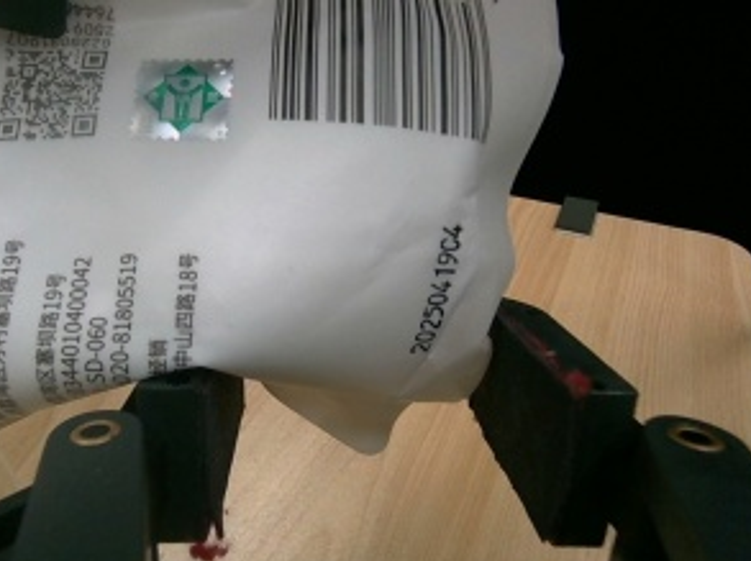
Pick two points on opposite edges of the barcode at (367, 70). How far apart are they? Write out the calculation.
Actual span ≈ 2.7 cm
Opposite edges: (272, 70), (488, 70)
Span in the image = 488 − 272 = 216 px
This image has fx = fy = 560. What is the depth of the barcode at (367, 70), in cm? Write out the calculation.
Distance from the camera = focal length × actual span ÷ span in the image = 560 × 2.7 ÷ 216 = 7.0 cm
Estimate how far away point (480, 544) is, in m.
0.176
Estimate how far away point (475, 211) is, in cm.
7.1
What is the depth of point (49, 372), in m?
0.067
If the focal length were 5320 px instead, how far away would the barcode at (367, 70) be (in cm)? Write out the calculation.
Distance from the camera = focal length × actual span ÷ span in the image = 5320 × 2.7 ÷ 216 = 66.5 cm
